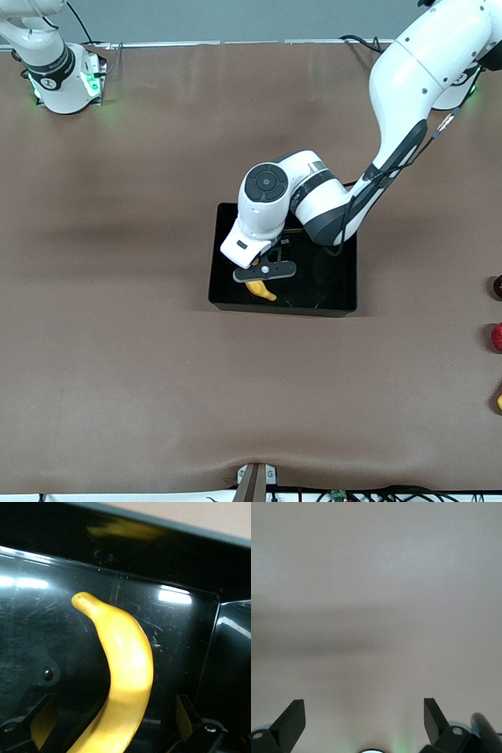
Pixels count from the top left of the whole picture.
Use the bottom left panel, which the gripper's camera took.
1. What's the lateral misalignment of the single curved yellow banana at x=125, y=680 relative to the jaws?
0.007 meters to the right
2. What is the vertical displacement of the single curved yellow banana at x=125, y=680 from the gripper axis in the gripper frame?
0.023 meters up
